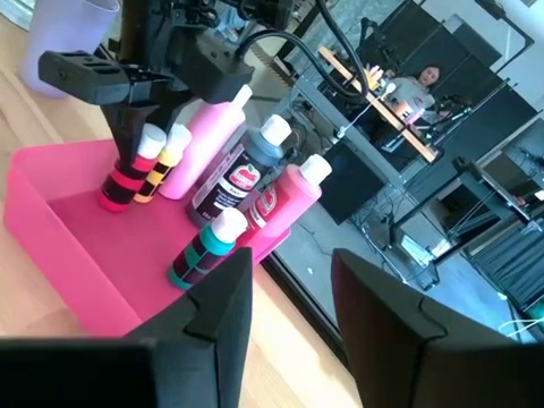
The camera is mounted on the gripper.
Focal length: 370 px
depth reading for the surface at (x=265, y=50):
497 centimetres.
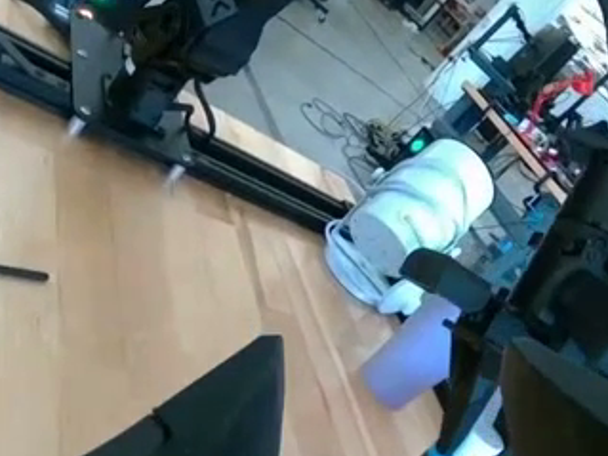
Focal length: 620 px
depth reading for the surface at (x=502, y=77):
416 centimetres.
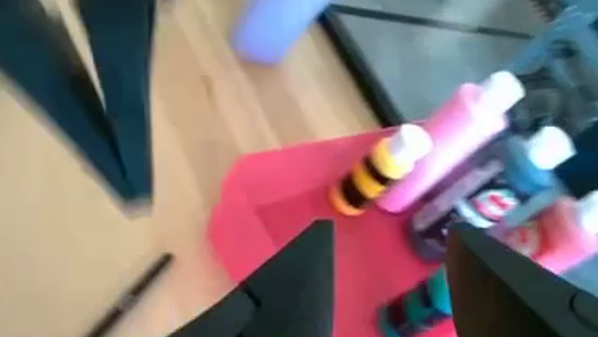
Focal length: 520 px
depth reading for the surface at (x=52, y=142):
36 centimetres.
